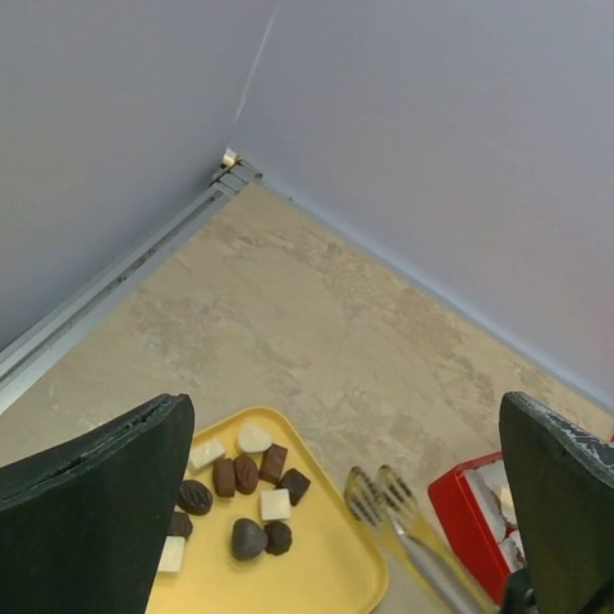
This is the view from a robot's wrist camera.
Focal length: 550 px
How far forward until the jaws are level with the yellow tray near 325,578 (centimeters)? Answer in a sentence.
The forward distance from the fingertips along the approach axis to the yellow tray near 325,578 is 7.5 cm.
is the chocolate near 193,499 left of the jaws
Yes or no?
Yes.
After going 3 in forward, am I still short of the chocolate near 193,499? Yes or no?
Yes.
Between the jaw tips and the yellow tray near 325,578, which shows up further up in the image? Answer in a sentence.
In the image, the jaw tips appear further up.
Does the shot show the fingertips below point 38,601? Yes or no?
No.
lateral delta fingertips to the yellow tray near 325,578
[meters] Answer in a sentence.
The left-right offset of the yellow tray near 325,578 with respect to the end effector is 0.035 m left.
